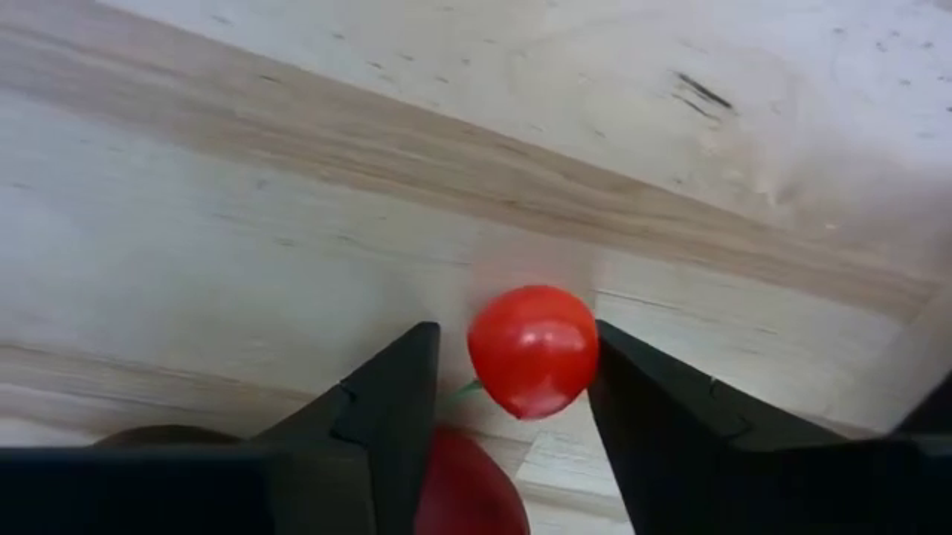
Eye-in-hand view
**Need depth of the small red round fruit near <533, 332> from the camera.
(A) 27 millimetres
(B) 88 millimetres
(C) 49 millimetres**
B

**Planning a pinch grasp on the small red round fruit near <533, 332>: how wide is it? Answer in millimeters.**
25 millimetres

